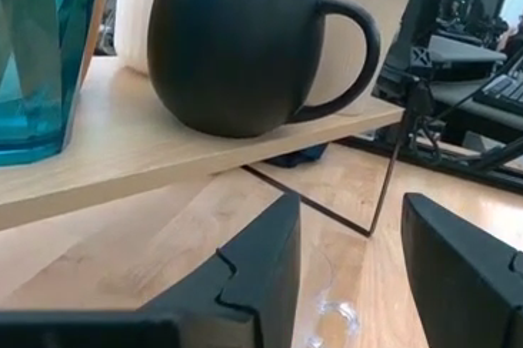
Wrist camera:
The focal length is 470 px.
Depth-wise, along the approach, the handle at x=330, y=4 lies in front of the fingers by 6.7 inches.
In the photo, the black mug is found to the left of the gripper.
The tool-frame vertical offset from the gripper line to the handle at x=330, y=4 comes out to 1.5 inches up.
By my estimate, the black mug is 9.2 inches from the camera.
